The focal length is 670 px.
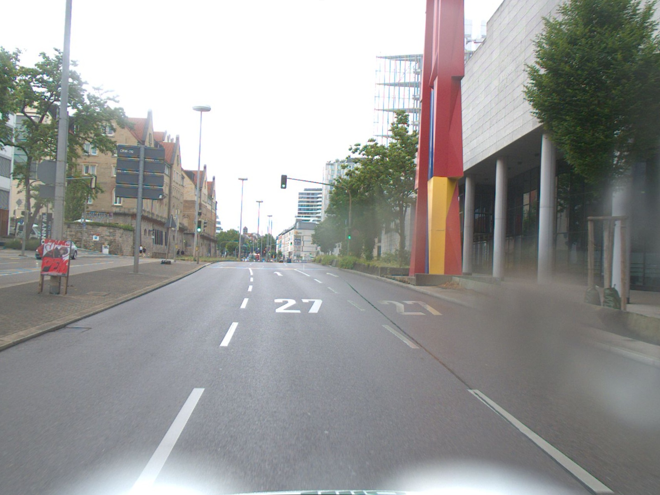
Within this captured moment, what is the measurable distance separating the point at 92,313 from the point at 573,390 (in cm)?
991

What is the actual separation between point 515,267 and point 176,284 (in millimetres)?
28206

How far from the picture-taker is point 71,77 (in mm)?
16816

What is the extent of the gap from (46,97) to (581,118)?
60130 millimetres

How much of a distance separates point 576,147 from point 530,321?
3793 mm

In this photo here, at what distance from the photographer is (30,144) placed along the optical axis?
60558mm

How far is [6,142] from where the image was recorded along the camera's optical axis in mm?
61331

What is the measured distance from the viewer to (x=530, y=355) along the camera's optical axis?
984cm

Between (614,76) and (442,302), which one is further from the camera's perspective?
(442,302)

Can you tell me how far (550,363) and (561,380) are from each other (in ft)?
3.91

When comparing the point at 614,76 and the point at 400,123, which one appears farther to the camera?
the point at 400,123

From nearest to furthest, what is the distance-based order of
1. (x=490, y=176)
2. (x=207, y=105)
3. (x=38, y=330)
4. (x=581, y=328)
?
(x=38, y=330) → (x=581, y=328) → (x=490, y=176) → (x=207, y=105)

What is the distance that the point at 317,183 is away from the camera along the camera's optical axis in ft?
163

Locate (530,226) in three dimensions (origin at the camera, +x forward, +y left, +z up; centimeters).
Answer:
(4329, -1294, 132)

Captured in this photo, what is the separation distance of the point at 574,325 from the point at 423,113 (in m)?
19.8

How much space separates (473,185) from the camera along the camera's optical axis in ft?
153

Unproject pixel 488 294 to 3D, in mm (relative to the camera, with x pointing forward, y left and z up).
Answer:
(20651, -4878, -1375)

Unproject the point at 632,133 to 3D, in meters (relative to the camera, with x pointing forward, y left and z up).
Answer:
(14.54, -6.56, 2.35)

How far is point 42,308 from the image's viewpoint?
1356 cm

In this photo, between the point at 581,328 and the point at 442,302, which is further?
the point at 442,302

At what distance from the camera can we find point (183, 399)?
665cm

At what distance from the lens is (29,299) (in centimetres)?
1487

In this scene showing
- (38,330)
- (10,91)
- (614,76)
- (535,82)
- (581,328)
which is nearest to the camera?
(38,330)
